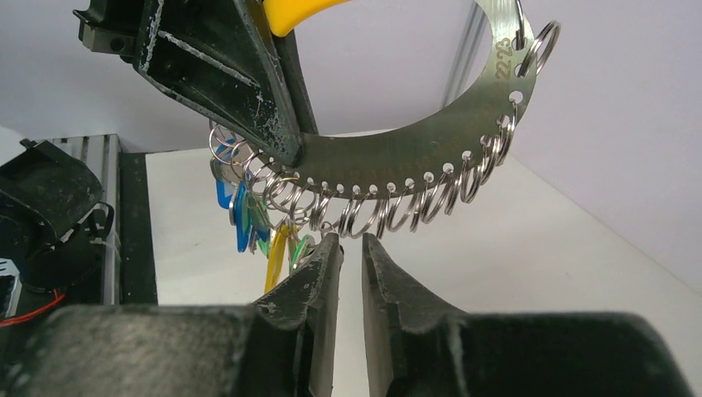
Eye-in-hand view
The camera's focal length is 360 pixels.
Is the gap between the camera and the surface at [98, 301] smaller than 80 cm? yes
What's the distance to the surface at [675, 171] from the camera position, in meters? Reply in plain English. The camera sees the surface at [675, 171] at a depth of 0.508 m.
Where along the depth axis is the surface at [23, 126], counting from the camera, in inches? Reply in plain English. The camera sees the surface at [23, 126] at a depth of 21.6 in.
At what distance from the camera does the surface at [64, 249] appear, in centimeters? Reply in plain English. Measured from the camera, the surface at [64, 249] is 34.7 cm away.
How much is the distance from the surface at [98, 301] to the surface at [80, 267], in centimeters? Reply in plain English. The segment joining the surface at [98, 301] and the surface at [80, 267] has a length of 4.0 cm.
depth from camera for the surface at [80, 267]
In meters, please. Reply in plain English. Measured from the camera, the surface at [80, 267] is 0.373 m away.
